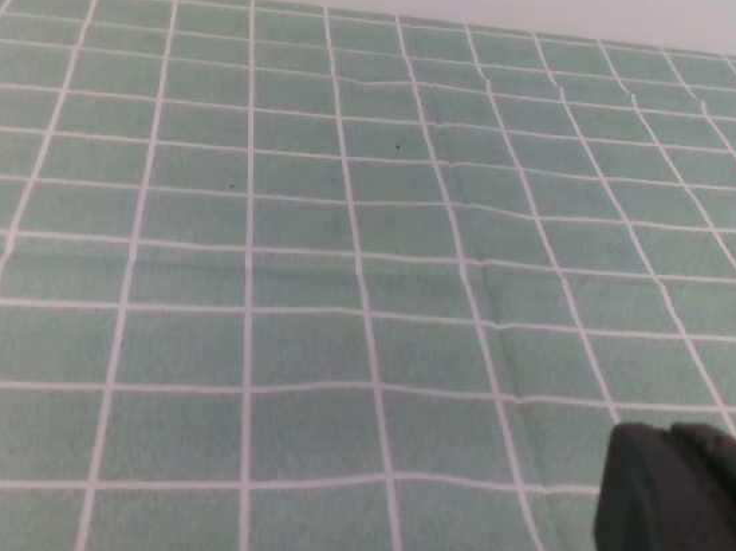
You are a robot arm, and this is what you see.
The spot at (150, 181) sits 39 cm from the camera.
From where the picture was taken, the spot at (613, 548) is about 11 cm away.
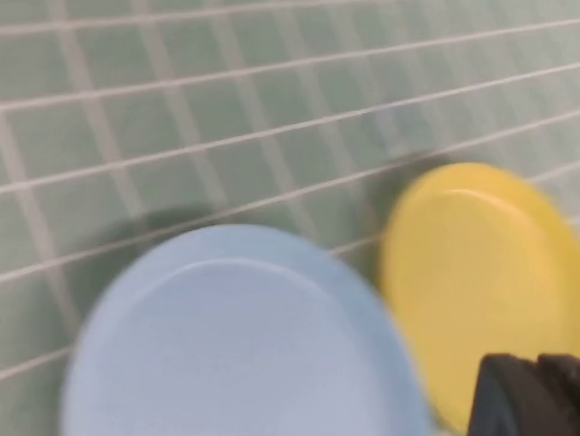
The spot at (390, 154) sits 45 cm from the camera.
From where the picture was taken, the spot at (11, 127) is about 35 cm away.
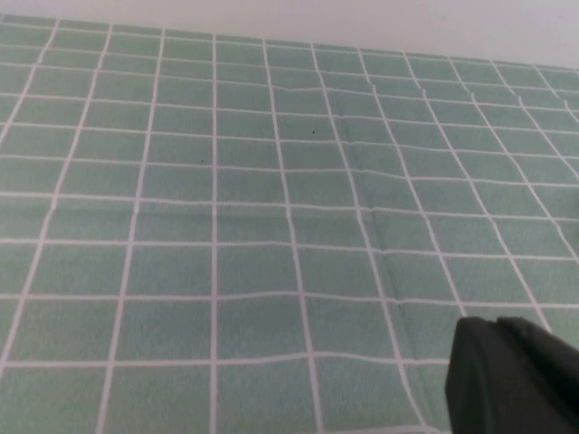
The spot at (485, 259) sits 35 cm from the camera.
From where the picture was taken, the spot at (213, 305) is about 30 cm away.
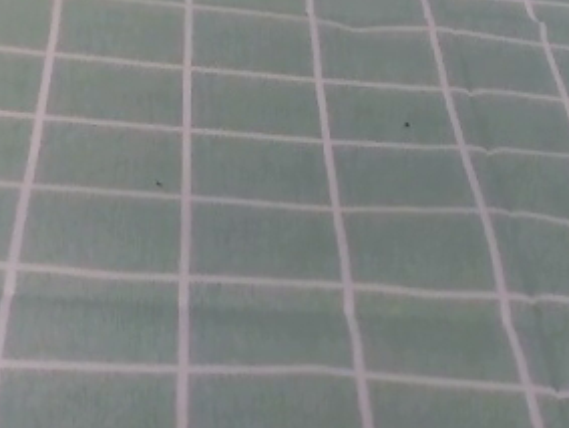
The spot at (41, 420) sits 31 cm from the camera.
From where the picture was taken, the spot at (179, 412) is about 32 cm away.
